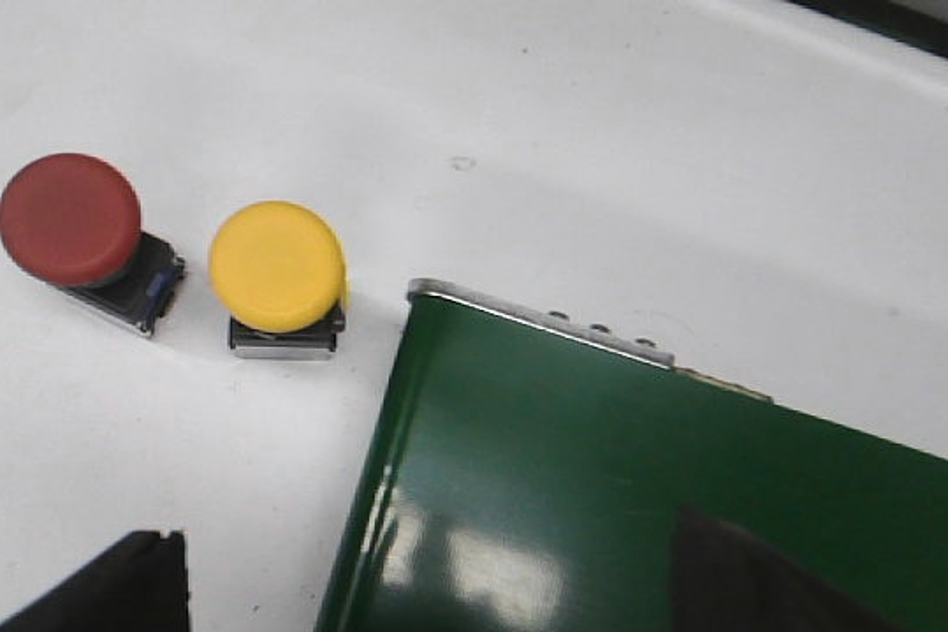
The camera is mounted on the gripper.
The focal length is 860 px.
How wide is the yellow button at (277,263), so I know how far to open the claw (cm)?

3.9 centimeters

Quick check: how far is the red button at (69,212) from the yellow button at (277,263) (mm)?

59 millimeters

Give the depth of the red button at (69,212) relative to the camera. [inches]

9.5 inches

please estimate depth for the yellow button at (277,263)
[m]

0.246 meters

